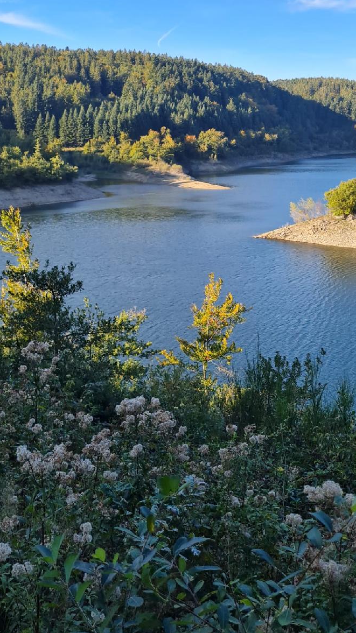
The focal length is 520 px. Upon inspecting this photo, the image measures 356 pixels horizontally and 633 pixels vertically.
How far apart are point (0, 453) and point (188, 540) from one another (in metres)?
3.06

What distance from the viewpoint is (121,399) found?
8.41 m

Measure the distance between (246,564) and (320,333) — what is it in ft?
68.2

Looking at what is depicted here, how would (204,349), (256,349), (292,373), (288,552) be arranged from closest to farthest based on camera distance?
(288,552) < (292,373) < (204,349) < (256,349)

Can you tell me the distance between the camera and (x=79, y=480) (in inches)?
157

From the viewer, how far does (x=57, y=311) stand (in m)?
10.3

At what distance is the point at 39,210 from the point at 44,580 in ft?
203

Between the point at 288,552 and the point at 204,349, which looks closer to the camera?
the point at 288,552

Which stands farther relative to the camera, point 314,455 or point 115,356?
point 115,356

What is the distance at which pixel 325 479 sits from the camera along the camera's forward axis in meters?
6.15

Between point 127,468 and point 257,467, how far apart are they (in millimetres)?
2129

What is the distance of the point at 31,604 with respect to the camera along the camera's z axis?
8.40 ft

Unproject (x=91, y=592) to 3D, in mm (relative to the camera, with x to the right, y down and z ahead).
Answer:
(-382, 1207, 2395)

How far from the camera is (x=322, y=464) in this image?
665 centimetres

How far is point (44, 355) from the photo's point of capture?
7434 millimetres

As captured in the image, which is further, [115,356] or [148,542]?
[115,356]

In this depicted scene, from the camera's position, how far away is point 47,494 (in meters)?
3.51

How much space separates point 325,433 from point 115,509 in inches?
189

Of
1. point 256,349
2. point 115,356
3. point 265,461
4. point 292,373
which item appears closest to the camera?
point 265,461

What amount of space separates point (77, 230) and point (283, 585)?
4735cm

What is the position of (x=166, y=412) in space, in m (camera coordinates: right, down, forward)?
(-0.10, 0.79, 4.43)

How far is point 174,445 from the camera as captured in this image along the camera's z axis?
179 inches

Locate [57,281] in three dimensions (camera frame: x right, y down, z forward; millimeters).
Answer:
(-2588, -764, 11132)
